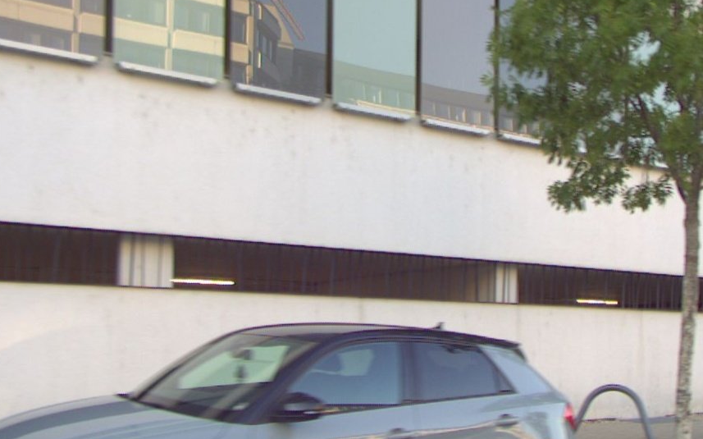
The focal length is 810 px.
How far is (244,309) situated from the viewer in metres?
9.61

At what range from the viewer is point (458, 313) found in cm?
1133

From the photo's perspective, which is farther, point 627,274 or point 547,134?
point 627,274

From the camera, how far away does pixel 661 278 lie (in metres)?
16.2

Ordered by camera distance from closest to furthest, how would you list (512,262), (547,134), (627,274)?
(547,134), (512,262), (627,274)

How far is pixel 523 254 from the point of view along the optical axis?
39.6 feet

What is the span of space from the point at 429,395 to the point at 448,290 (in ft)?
27.0

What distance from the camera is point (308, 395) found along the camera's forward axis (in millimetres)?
3990

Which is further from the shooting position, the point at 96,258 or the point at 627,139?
the point at 96,258

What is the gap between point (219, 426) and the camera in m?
3.82

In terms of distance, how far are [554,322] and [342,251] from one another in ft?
11.3

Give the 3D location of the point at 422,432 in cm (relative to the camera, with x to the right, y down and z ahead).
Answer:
(41, 117, 452)

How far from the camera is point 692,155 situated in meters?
7.08

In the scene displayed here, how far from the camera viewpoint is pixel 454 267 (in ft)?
41.8

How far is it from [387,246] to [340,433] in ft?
22.0

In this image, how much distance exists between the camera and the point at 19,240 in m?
10.8

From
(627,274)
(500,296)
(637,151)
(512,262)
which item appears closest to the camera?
(637,151)

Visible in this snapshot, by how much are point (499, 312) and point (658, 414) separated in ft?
10.3

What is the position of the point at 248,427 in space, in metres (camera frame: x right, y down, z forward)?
(-0.52, 1.00, 3.93)

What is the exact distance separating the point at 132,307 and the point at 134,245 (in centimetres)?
72

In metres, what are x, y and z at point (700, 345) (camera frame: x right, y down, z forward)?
(6.18, 2.15, 14.20)

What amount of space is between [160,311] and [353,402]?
17.2 feet

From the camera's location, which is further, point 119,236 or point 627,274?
point 627,274
